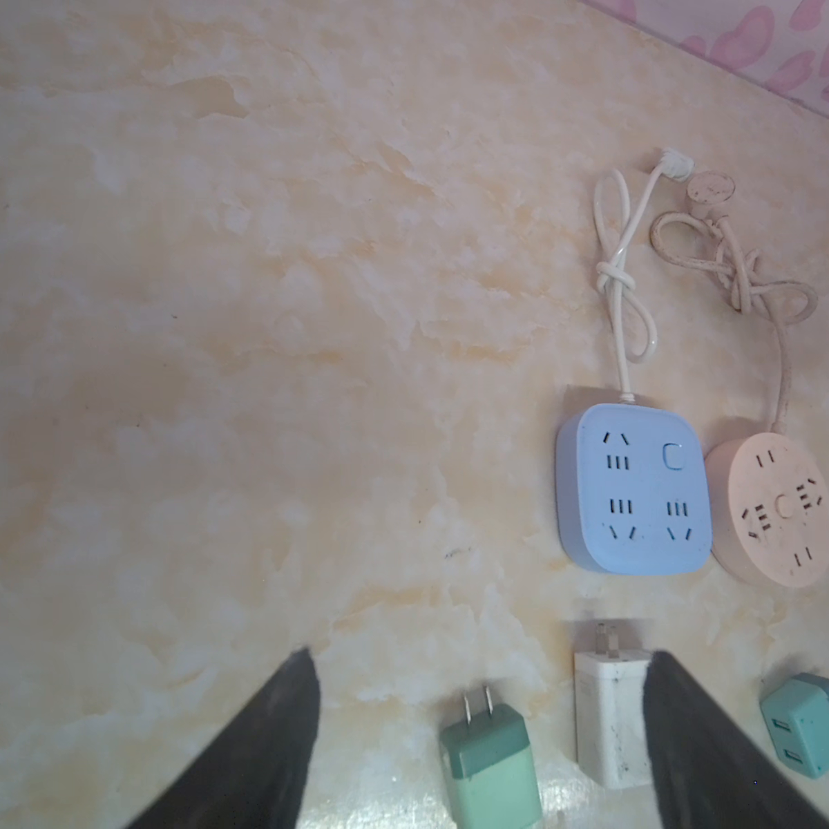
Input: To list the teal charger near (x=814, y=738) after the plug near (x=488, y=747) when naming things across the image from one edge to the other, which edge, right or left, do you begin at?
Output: Left.
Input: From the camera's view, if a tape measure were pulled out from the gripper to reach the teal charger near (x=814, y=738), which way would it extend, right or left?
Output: Right.
